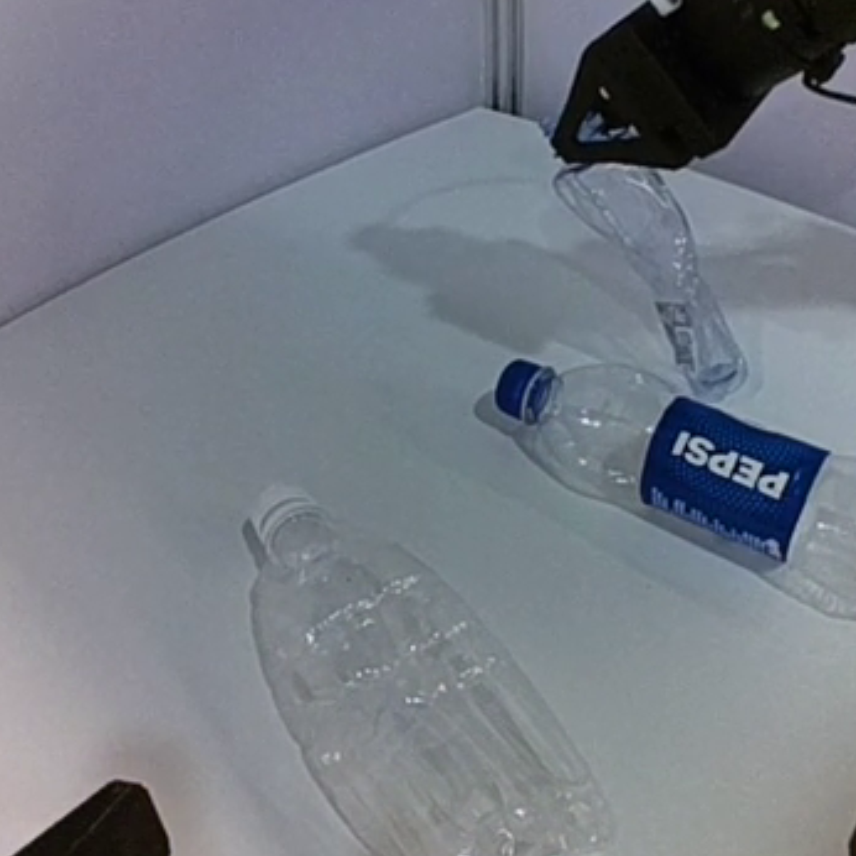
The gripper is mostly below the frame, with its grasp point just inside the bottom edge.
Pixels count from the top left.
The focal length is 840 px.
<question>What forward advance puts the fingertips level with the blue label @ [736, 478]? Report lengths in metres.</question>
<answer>0.248 metres</answer>
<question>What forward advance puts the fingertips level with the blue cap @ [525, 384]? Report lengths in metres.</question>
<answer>0.336 metres</answer>
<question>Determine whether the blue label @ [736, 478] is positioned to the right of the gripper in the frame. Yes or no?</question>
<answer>yes</answer>
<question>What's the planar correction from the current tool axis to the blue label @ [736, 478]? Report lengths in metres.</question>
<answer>right by 0.098 metres and down by 0.089 metres</answer>
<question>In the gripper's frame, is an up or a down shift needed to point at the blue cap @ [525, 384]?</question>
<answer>down</answer>
